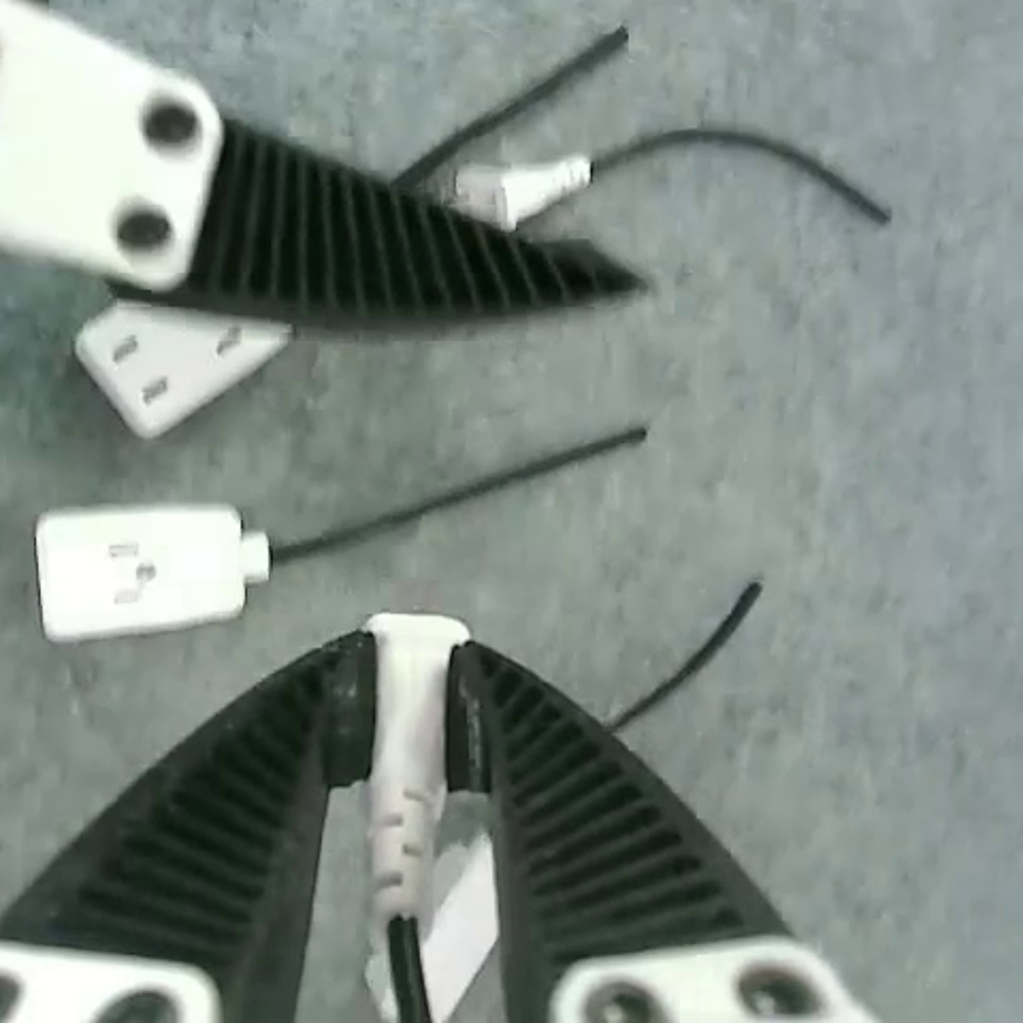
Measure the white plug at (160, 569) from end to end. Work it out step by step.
Real size ≈ 5.6 cm
Edge pixels: (40, 576), (269, 564)
Size in pixels = √((269 − 40)² + (576 − 564)²) = 229 px
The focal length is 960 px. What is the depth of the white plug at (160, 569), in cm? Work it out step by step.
Depth = focal length × real size ÷ size in pixels = 960 × 5.6 ÷ 229 = 23.5 cm
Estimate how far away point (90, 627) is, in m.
0.239
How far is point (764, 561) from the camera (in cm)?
32.6
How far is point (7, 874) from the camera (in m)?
0.257
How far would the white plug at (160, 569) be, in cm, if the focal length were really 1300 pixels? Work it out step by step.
Depth = focal length × real size ÷ size in pixels = 1300 × 5.6 ÷ 229 = 31.8 cm
